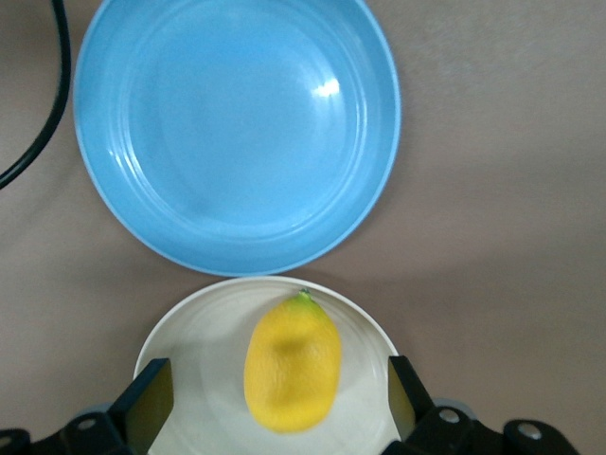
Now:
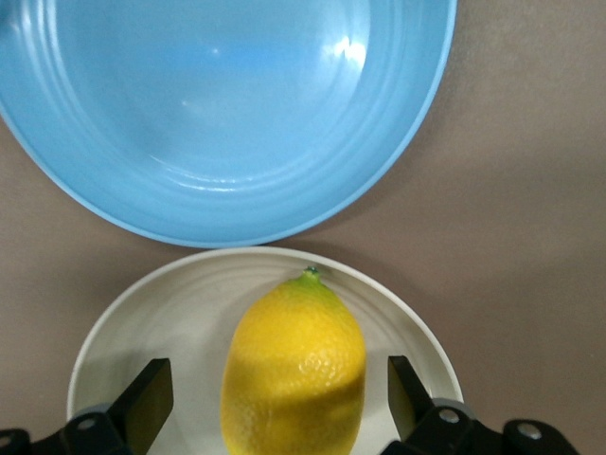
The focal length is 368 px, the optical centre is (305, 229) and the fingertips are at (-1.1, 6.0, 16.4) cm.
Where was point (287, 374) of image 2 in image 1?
[289, 362]
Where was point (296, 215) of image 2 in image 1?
[296, 254]
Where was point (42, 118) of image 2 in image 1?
[123, 191]
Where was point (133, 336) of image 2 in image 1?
[177, 335]
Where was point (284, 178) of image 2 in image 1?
[287, 227]
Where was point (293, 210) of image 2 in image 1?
[293, 250]
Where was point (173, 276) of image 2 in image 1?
[209, 295]
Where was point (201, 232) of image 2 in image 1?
[229, 265]
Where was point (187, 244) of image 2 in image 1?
[219, 273]
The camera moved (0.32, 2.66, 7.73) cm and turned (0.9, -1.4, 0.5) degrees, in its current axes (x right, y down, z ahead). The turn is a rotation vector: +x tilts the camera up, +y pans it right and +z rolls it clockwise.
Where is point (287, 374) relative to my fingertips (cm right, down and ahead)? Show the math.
Same point in image 1: (289, 362)
Lens distortion: small
Corrected for the turn = (289, 362) rotated by (-0.9, 1.4, -0.5) degrees = (299, 369)
Disparity in x = 299 - 287 = 12 px
Pixels from centre = 299 - 305 = -6 px
Depth = (focal length * move right - pixels from centre * move ahead) / disparity = (368 * 0.32 - (-6) * 7.73) / 12 = (117.76 - (-46.38)) / 12 = 164.14 / 12 = 13.7 cm
Right of the camera = (x - centre x) * depth / focal length = (287 - 305) * 13.7 / 368 = -0.7 cm
Down from the camera = (y - centre y) * depth / focal length = (374 - 229) * 13.7 / 368 = 5.4 cm
From the fingertips = (right, down, depth) - fingertips = (-0.7, 5.4, 13.7) - (-1.1, 6.0, 16.4) = (0.4, -0.6, -2.7) cm
If I closed now, would that point be between the fingertips? maybe
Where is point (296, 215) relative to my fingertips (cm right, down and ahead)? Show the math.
Same point in image 1: (296, 254)
Lens distortion: small
Corrected for the turn = (296, 254) rotated by (-0.9, 1.4, -0.5) degrees = (305, 260)
Disparity in y = 260 - 215 = 45 px
Pixels from centre = 260 - 229 = 31 px
Depth = (focal length * move down - pixels from centre * move ahead) / disparity = (368 * 2.66 - 31 * 7.73) / 45 = (978.88 - 239.63) / 45 = 739.25 / 45 = 16.4 cm
Right of the camera = (x - centre x) * depth / focal length = (296 - 305) * 16.4 / 368 = -0.4 cm
Down from the camera = (y - centre y) * depth / focal length = (215 - 229) * 16.4 / 368 = -0.6 cm
From the fingertips = (right, down, depth) - fingertips = (-0.4, -0.6, 16.4) - (-1.1, 6.0, 16.4) = (0.7, -6.6, 0.0) cm
If I closed now, would that point be between the fingertips? no
